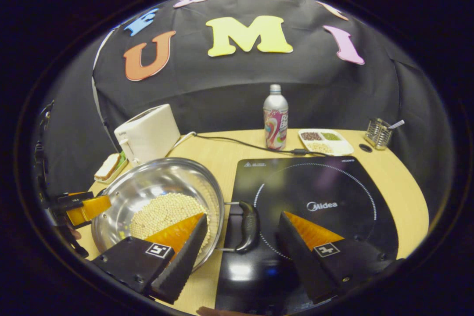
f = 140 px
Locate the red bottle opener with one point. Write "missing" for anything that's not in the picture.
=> missing
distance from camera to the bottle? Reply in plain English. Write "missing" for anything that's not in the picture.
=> The bottle has a depth from the camera of 33.1 centimeters.
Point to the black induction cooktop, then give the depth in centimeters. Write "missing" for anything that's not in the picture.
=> x=324, y=193, 19.2 centimeters
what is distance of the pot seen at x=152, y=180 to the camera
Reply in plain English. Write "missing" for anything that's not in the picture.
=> The depth of the pot seen at x=152, y=180 is 25.1 centimeters.
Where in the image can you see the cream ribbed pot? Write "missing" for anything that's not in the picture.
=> missing
